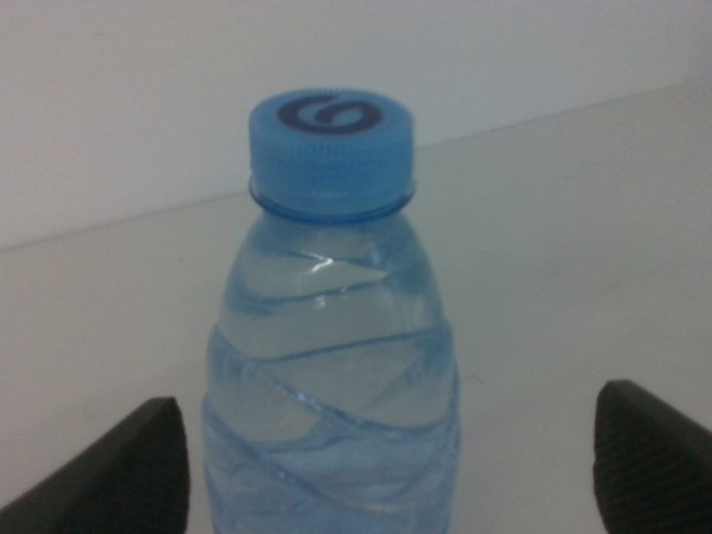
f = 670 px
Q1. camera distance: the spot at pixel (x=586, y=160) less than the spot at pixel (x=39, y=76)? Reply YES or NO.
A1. NO

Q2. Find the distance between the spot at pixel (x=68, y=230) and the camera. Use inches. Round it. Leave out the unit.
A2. 16

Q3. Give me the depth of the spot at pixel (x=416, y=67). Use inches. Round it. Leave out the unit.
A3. 19

